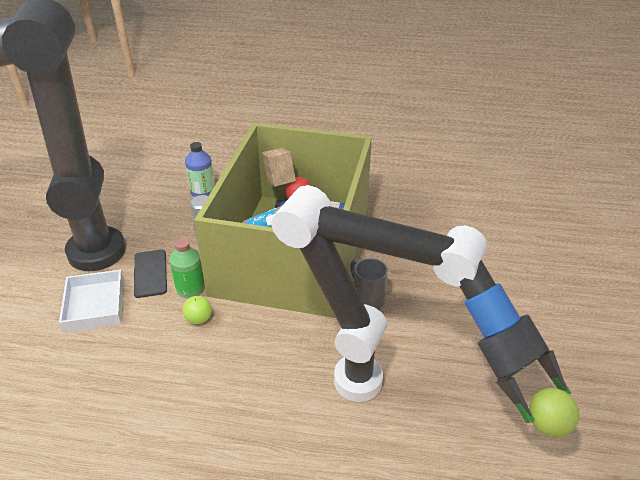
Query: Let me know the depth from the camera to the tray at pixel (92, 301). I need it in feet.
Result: 4.5 feet.
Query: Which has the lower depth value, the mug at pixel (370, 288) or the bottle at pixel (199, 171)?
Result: The mug.
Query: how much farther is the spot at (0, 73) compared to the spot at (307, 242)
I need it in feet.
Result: 4.2 feet.
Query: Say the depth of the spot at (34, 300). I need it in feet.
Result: 4.5 feet.
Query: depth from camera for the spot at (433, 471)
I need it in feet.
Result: 3.5 feet.
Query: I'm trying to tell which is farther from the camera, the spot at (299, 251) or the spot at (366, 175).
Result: The spot at (366, 175).
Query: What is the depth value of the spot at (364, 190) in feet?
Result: 4.9 feet.
